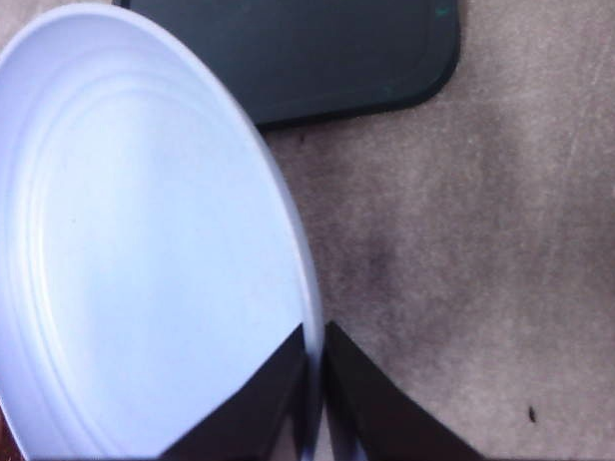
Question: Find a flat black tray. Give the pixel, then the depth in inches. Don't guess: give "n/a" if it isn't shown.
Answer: x=317, y=49, 10 inches

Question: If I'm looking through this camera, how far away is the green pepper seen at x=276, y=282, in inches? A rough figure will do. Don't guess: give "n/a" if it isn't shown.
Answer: n/a

